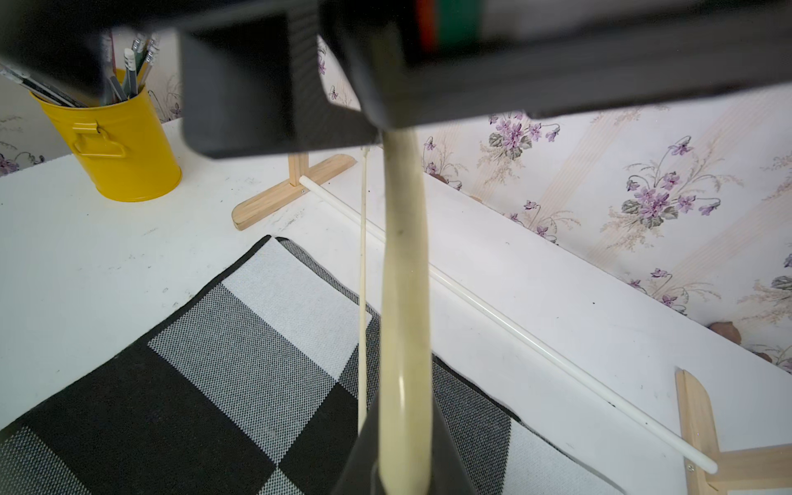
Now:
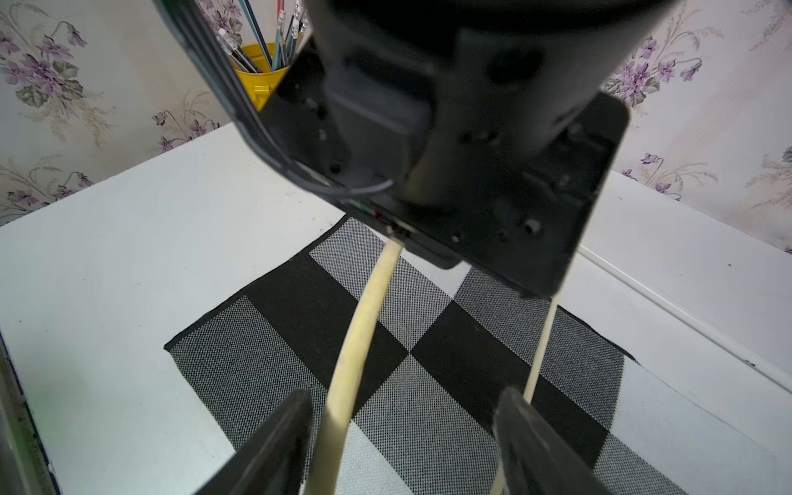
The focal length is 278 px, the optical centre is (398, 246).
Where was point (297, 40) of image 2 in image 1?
[139, 71]
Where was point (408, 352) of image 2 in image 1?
[276, 465]
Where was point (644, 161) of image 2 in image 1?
[526, 207]
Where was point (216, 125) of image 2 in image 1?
[38, 158]
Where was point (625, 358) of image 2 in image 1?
[512, 421]
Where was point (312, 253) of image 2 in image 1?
[153, 342]
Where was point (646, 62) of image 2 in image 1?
[519, 122]
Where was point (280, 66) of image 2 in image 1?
[114, 100]
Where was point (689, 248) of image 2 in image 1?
[563, 290]
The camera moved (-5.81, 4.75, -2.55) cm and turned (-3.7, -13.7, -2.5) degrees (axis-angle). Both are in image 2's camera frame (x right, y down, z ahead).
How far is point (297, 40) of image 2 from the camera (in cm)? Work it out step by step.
In image 1: (139, 71)
Lens distortion: small, but non-square pixels can throw off triangulation
Estimated depth ≈ 36.5 cm
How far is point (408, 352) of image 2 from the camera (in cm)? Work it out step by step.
In image 1: (276, 465)
Lens distortion: small, but non-square pixels can throw off triangulation
Estimated depth ≈ 27.3 cm
